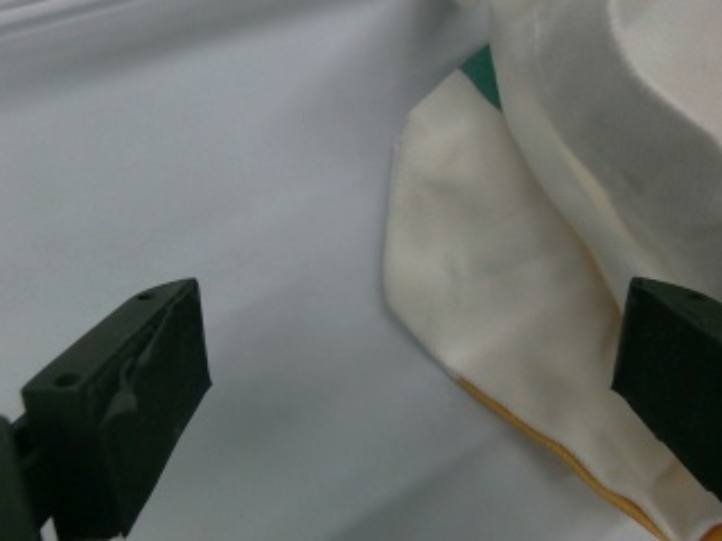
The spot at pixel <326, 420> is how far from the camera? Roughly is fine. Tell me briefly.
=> The spot at pixel <326, 420> sits 14 cm from the camera.
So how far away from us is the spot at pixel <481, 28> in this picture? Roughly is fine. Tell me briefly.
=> The range from the camera to the spot at pixel <481, 28> is 15 cm.
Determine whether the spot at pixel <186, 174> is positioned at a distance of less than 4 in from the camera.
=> No
